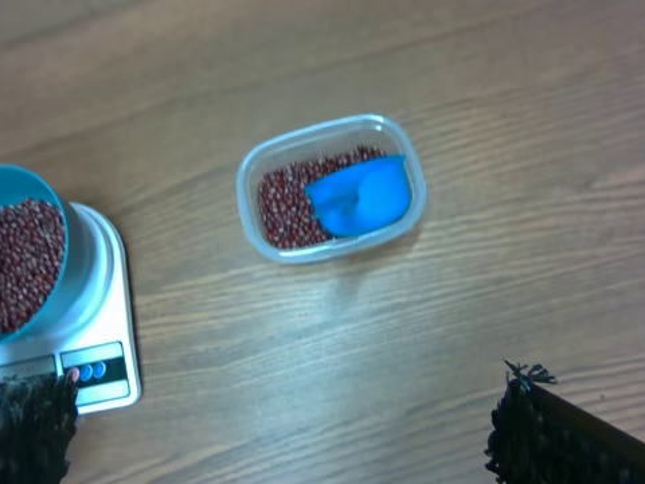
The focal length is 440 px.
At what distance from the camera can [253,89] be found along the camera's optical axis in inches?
19.40

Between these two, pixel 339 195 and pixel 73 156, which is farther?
pixel 73 156

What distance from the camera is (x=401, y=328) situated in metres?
0.419

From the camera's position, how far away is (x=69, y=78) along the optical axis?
518 millimetres

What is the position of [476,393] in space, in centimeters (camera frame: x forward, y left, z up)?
(40.2, -13.7, -13.6)

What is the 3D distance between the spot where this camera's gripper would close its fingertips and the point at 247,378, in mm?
345

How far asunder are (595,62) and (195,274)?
47.0 centimetres

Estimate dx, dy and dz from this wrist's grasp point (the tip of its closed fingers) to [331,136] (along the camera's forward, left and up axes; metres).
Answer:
(0.309, -0.014, 0.132)

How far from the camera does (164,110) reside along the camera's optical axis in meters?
0.495

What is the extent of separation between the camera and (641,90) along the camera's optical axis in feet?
1.496

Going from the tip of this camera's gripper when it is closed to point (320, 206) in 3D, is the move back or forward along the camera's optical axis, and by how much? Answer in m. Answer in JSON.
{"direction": "forward", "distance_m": 0.269}

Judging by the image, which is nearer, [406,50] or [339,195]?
[339,195]

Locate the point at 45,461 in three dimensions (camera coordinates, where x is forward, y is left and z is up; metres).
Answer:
(0.080, 0.054, -0.042)

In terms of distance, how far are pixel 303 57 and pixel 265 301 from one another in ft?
0.923

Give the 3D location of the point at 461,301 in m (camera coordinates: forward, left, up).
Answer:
(0.421, -0.130, -0.056)

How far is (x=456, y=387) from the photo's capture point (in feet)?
1.324

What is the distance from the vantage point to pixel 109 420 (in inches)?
16.49

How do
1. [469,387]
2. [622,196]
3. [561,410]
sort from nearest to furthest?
[561,410] → [469,387] → [622,196]

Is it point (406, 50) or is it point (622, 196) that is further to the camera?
point (406, 50)

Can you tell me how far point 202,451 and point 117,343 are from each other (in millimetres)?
132

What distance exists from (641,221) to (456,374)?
22.5 centimetres

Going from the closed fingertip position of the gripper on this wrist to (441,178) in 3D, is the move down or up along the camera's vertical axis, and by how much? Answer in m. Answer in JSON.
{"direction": "up", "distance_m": 0.099}

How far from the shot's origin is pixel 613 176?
43.7 centimetres

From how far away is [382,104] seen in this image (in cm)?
47.6

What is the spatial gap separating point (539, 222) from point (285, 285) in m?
0.253

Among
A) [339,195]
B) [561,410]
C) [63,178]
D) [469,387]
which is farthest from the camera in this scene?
[63,178]

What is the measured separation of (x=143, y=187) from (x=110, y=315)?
145 mm
